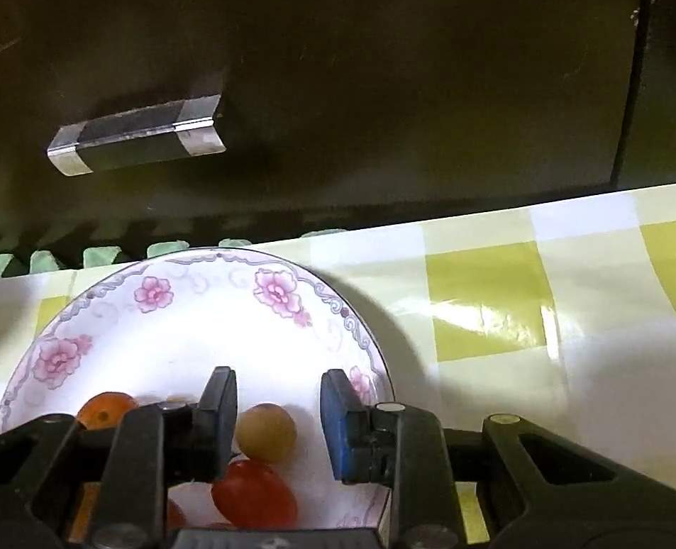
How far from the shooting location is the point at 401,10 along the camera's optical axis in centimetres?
18.3

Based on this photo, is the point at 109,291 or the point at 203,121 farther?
the point at 109,291

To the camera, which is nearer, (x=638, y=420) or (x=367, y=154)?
(x=638, y=420)

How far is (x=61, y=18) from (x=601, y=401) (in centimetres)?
28.0

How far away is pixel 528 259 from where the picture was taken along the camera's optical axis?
0.241 metres

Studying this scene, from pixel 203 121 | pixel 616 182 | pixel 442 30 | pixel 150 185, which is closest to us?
pixel 442 30

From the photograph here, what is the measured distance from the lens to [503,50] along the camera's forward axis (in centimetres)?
19.3

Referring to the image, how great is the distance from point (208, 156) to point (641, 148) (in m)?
0.213

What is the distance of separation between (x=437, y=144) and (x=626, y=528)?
200 mm

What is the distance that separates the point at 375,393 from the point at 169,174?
0.152 m

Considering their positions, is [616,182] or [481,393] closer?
[481,393]

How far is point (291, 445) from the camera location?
0.207 m

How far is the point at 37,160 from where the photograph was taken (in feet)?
0.822

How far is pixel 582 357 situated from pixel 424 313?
0.075 metres

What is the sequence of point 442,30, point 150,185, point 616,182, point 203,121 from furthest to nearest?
point 150,185 > point 616,182 > point 203,121 > point 442,30

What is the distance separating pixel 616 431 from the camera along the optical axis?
0.624 feet

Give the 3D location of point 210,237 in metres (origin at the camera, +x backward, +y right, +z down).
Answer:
(-0.294, -0.072, -0.021)

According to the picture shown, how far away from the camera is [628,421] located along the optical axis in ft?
0.625

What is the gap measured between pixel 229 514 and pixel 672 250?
0.231m

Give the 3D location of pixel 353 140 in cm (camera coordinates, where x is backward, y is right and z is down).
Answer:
(-23.6, 0.8, -6.1)

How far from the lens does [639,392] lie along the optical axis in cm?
19.5

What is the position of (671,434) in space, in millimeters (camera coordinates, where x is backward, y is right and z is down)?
(-181, 141, 66)

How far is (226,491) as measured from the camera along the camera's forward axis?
18.0 centimetres
